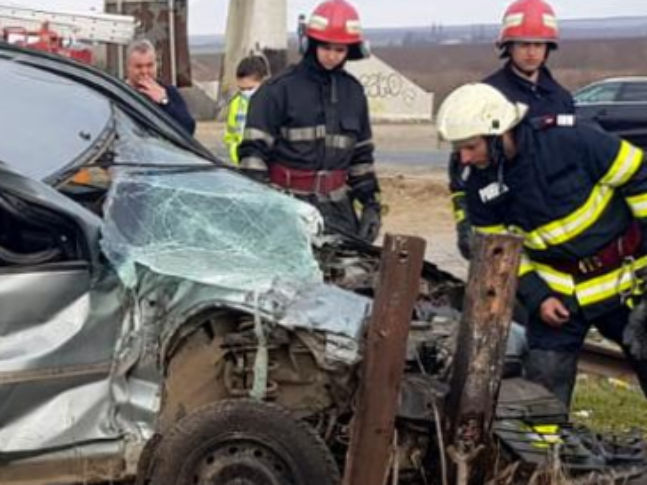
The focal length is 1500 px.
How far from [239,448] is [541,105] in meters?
2.25

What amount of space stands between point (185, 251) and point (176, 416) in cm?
55

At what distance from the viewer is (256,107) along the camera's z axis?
7080 mm

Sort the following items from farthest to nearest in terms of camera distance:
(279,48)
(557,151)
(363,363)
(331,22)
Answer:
(279,48), (331,22), (557,151), (363,363)

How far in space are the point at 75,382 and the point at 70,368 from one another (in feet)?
0.17

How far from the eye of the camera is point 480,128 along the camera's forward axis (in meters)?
5.34

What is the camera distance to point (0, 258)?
5.18m

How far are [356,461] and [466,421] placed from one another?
17.3 inches

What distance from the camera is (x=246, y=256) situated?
5054mm

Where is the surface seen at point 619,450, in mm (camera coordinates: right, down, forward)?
(995, 706, 5220)

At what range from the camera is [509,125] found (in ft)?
17.7

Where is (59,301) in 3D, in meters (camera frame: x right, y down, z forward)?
(-0.87, 0.19, 4.93)

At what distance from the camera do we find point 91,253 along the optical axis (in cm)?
493

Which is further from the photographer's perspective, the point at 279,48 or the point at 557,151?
the point at 279,48

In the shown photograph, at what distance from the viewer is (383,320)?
177 inches

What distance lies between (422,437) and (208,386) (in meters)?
0.72

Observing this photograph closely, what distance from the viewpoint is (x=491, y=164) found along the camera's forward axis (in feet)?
18.2

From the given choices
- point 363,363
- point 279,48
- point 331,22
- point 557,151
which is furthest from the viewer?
point 279,48

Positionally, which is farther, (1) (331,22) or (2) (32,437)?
(1) (331,22)

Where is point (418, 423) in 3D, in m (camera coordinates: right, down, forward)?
(0.30, 0.57, 4.78)

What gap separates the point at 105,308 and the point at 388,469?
3.55 feet

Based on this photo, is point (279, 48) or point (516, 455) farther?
point (279, 48)

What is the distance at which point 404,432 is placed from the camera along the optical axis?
481 centimetres
